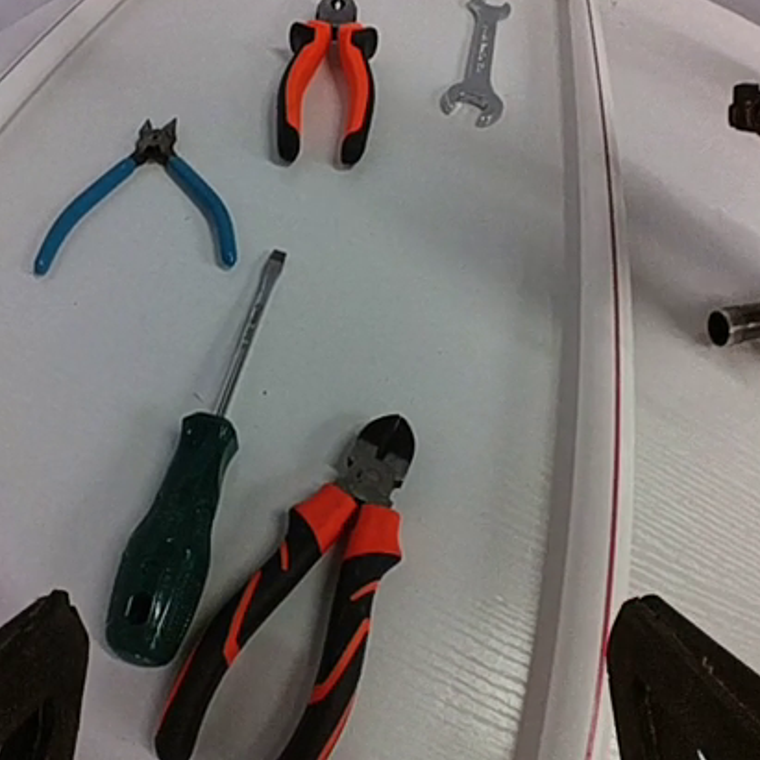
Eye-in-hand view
the screwdriver near (176, 507) is the destination; in depth from the camera, the wrench near (476, 60) goes closer
The wrench near (476, 60) is out of line with the gripper, and to fix that it must be moved in the image to the left.
Carrying the screwdriver near (176, 507) to the wrench near (476, 60) means a horizontal move to the right in the frame.
Looking at the image, the wrench near (476, 60) is positioned relative to the screwdriver near (176, 507) in this vertical direction: up.
